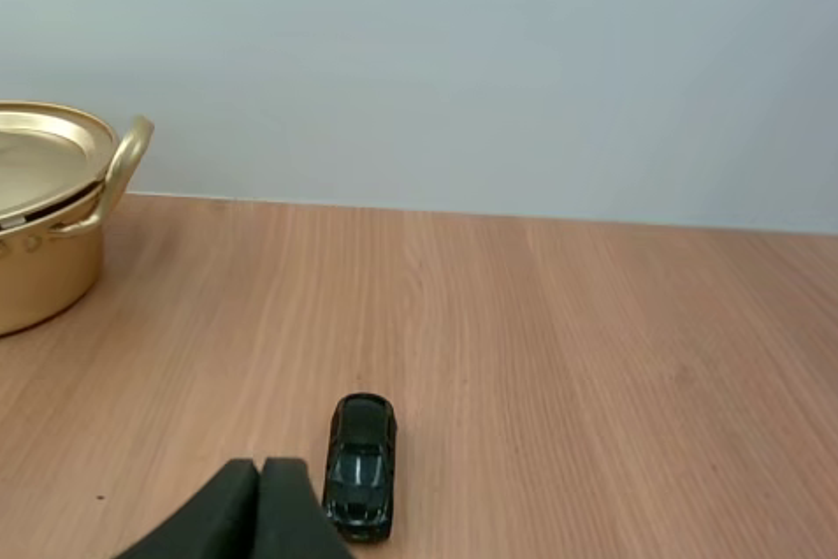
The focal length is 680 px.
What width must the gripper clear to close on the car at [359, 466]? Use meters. 0.026 meters.
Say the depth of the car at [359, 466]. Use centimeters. 26.0 centimeters.
